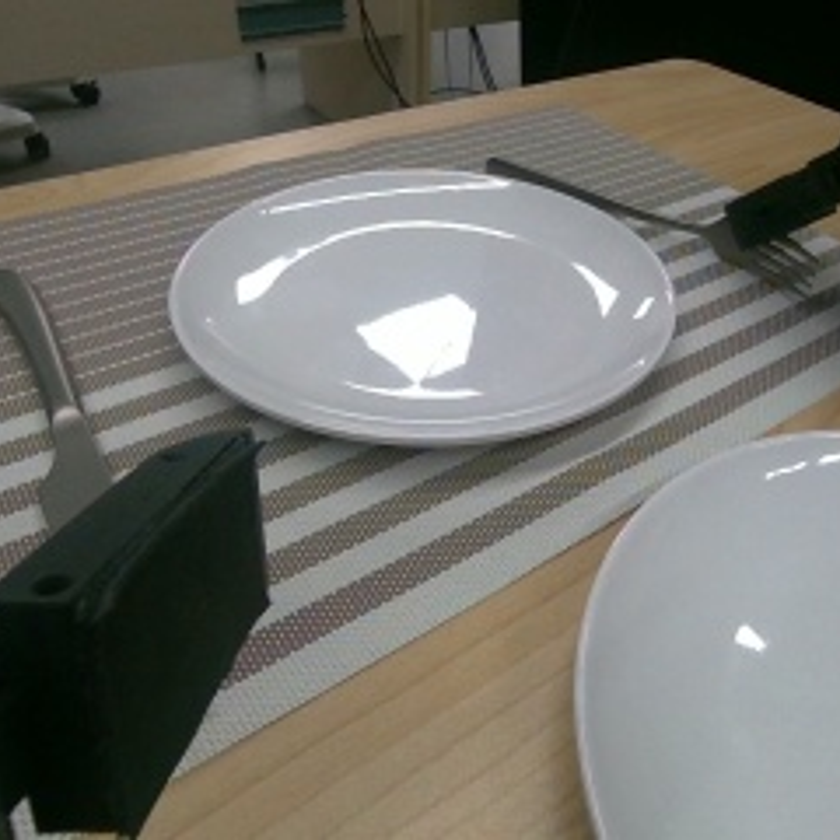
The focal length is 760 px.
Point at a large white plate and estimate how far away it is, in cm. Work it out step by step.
Pixel: (421, 306)
Edge pixels: (169, 308), (673, 308)
Apparent size = 673 - 169 = 504 px
Real size ≈ 19.4 cm
Depth = focal length · real size / apparent size = 760 · 19.4 / 504 = 29.3 cm
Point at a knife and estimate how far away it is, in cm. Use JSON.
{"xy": [82, 477], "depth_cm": 23.3}
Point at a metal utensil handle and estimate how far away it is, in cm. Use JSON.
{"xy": [1, 285], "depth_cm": 30.4}
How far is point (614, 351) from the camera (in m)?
0.294
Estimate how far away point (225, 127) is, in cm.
190.2
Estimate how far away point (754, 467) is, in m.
0.233
